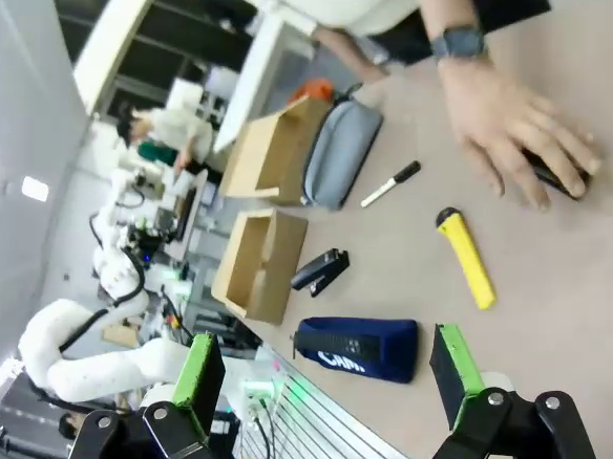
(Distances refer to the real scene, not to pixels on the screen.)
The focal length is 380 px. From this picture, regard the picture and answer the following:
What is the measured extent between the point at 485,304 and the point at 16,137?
3646mm

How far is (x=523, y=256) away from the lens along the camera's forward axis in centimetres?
36.4

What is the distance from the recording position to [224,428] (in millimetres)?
2223

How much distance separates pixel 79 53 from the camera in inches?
186.06

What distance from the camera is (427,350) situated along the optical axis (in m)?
0.44

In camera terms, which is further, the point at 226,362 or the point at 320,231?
the point at 226,362

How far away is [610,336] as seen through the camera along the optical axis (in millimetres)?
251

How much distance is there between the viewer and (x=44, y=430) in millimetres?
2964

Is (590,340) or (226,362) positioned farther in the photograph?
(226,362)

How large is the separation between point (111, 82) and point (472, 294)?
6299 millimetres

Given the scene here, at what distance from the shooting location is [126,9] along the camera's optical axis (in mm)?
4898

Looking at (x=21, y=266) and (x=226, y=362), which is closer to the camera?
(x=226, y=362)

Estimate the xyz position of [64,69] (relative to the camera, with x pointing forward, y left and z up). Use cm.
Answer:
(318.9, 251.5, 169.4)

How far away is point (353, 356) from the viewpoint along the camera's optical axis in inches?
17.53

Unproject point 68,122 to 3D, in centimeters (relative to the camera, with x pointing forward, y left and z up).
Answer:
(411.8, 304.0, 140.3)

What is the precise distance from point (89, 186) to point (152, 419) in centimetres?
607.6

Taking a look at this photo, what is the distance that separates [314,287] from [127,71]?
5.99 meters

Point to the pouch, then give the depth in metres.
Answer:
(356, 348), 0.436 metres
